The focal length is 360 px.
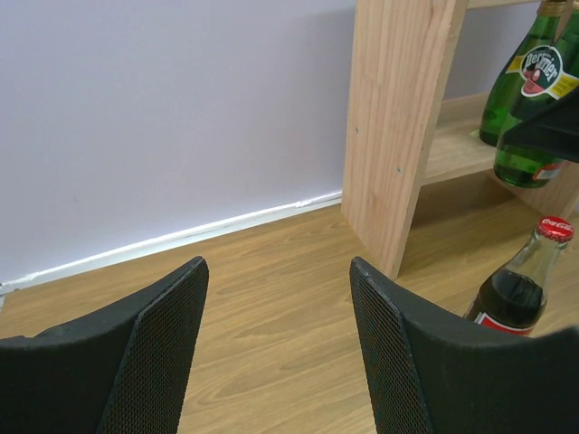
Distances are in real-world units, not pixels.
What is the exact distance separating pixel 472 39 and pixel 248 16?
0.437 meters

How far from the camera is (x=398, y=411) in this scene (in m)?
0.083

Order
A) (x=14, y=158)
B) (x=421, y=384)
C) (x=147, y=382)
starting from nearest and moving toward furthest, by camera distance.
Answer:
(x=421, y=384) < (x=147, y=382) < (x=14, y=158)

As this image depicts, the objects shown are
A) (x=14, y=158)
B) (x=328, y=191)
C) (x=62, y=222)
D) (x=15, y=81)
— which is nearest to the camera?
(x=15, y=81)

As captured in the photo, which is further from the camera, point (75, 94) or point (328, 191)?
point (328, 191)

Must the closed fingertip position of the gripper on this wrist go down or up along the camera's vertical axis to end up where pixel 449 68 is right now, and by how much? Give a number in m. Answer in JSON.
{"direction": "up", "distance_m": 0.184}

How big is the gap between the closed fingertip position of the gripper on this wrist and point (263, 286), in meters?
0.478

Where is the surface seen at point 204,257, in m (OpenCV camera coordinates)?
(-0.165, 0.068, 0.671)

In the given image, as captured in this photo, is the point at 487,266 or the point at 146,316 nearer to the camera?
the point at 146,316

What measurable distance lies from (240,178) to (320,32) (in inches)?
11.77

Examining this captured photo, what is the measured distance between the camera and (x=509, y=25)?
0.682 m

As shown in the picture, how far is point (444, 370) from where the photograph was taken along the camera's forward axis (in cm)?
5.8

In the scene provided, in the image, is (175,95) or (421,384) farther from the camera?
(175,95)

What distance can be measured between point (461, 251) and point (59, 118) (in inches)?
28.06

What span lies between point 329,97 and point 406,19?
266 millimetres

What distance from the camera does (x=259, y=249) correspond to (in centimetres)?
68.3

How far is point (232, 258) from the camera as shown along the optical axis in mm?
668

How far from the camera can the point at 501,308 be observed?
0.355 metres

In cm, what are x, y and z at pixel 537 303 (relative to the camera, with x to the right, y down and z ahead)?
(24.0, 8.0, 34.2)

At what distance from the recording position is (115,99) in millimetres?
537

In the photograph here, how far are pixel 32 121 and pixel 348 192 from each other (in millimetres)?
532

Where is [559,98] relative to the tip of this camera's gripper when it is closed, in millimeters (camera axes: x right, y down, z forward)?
(242, -127, 159)

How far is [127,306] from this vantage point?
3.64 inches

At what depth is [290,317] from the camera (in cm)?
56.7

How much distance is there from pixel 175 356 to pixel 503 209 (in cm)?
80.4

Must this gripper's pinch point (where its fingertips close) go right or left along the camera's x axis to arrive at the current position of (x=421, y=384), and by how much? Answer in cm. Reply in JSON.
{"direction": "right", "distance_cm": 3.2}

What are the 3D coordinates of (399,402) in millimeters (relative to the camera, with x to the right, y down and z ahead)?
(25, 43, 83)
